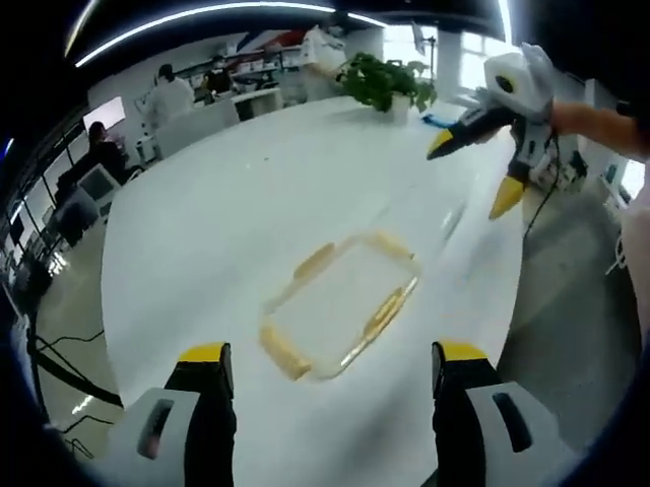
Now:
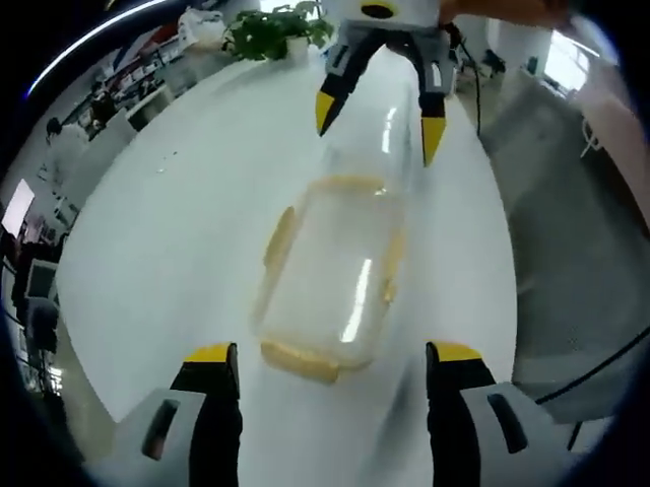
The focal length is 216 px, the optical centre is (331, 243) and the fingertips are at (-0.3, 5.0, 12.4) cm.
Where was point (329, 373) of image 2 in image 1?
[296, 369]
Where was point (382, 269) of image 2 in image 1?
[375, 315]
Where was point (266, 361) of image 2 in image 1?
[259, 340]
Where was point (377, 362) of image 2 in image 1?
[343, 380]
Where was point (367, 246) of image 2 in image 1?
[376, 294]
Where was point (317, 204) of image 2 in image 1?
[355, 248]
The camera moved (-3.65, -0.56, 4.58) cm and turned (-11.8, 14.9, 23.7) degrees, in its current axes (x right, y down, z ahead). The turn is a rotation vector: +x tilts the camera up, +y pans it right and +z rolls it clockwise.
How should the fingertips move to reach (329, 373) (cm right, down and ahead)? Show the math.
In image 1: (296, 369)
Lens distortion: too large to triangulate
Depth ~ 15.0 cm
Right of the camera ~ -0.2 cm
Down from the camera ~ 10.4 cm
From the fingertips = (right, down, depth) - fingertips = (-0.2, 10.4, 15.0) - (-0.3, 5.0, 12.4) = (0.1, 5.4, 2.6) cm
Between the fingers? no
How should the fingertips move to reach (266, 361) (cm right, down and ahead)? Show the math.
In image 1: (259, 340)
Lens distortion: noticeable, but triangulation still works here
With the camera's turn undone = (259, 340) rotated by (11.8, -14.9, -23.7) degrees = (240, 330)
Shift in y = 330 - 361 = -31 px
Pixels from centre = 330 - 243 = 87 px
Depth = (focal length * move down - pixels from centre * move ahead) / shift = (216 * (-0.56) - 87 * 4.58) / (-31) = (-120.96 - 398.46) / (-31) = -519.42 / (-31) = 16.8 cm
Right of the camera ~ -5.8 cm
Down from the camera ~ 10.7 cm
From the fingertips = (right, down, depth) - fingertips = (-5.8, 10.7, 16.8) - (-0.3, 5.0, 12.4) = (-5.5, 5.7, 4.4) cm
Between the fingers? no
